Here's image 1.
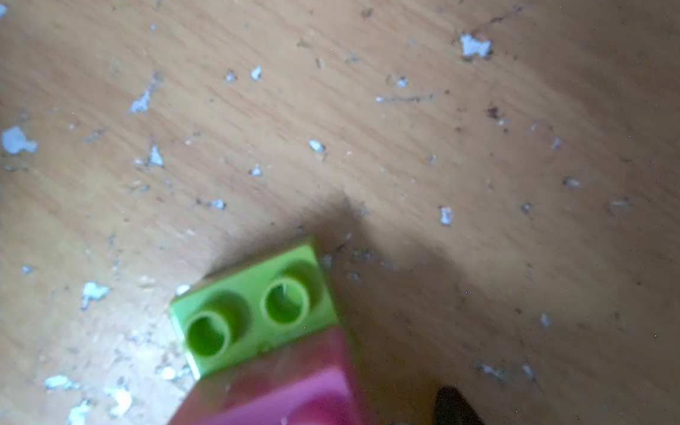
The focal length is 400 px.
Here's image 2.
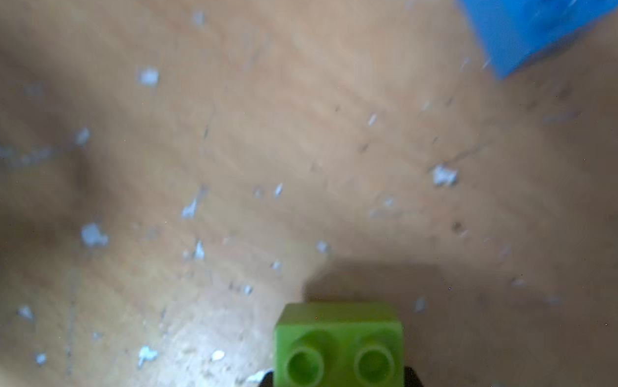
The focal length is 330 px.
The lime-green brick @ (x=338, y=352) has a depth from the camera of 2.9 inches.
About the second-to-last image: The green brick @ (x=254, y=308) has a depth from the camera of 3.3 inches.
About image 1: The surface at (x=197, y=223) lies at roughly 3.9 inches from the camera.
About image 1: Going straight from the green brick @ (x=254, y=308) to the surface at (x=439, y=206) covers 1.9 inches.
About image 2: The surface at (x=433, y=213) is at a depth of 4.1 inches.
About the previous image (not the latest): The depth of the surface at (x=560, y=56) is 3.9 inches.
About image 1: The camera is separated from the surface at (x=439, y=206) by 3.9 inches.
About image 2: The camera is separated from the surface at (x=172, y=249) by 4.3 inches.
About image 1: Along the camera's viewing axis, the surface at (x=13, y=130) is 3.8 inches out.
